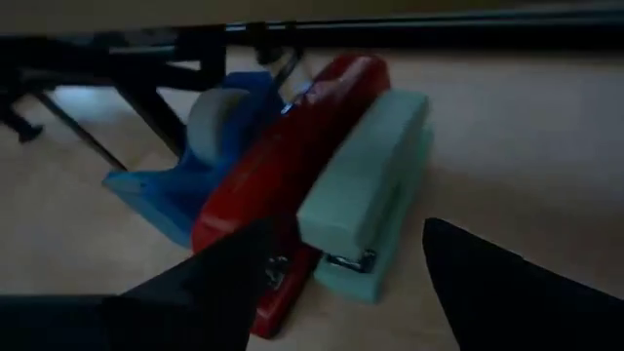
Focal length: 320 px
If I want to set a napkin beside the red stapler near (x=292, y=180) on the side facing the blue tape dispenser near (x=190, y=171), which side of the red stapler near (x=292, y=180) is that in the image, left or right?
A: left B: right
A
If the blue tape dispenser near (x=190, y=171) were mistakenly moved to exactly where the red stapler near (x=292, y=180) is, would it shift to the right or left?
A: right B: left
A
